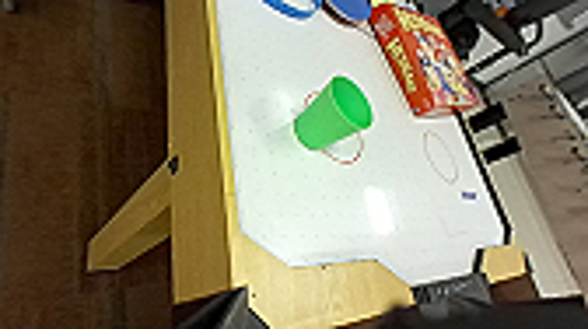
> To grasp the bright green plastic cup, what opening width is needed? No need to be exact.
57mm
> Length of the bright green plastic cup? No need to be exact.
109mm
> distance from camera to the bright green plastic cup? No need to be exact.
390mm
